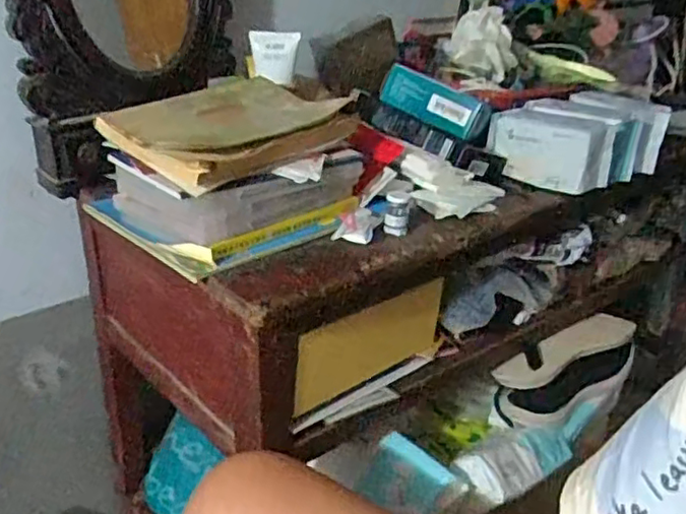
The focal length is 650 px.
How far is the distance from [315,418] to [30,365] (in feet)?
1.36

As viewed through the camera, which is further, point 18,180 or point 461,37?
point 461,37

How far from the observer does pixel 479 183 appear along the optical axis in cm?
71.8

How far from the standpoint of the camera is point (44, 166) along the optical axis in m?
0.68

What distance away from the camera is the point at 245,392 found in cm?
56.2

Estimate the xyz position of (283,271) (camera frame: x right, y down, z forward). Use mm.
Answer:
(-50, 12, 538)

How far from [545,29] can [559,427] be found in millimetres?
595

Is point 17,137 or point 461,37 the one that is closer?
point 17,137

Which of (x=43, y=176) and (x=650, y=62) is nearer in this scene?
(x=43, y=176)

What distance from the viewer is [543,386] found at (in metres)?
0.82

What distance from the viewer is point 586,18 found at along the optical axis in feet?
3.36

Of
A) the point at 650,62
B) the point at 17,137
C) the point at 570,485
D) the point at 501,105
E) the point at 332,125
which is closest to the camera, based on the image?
the point at 570,485

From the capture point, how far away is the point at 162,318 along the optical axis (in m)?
0.66

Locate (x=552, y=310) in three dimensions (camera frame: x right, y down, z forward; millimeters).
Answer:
(270, 69, 865)

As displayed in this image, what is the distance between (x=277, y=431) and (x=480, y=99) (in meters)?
0.46

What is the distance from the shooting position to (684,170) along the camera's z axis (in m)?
1.08

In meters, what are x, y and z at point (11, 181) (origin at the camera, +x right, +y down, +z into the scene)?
(-0.370, -0.085, 0.708)

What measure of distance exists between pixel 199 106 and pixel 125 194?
4.20 inches

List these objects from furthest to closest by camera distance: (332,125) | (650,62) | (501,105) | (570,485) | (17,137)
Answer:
(650,62) > (501,105) > (17,137) > (332,125) > (570,485)

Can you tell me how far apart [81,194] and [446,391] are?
525 millimetres

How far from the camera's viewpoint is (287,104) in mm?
642

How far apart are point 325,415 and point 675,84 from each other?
1.06 metres

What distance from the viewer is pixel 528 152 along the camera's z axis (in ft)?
2.50
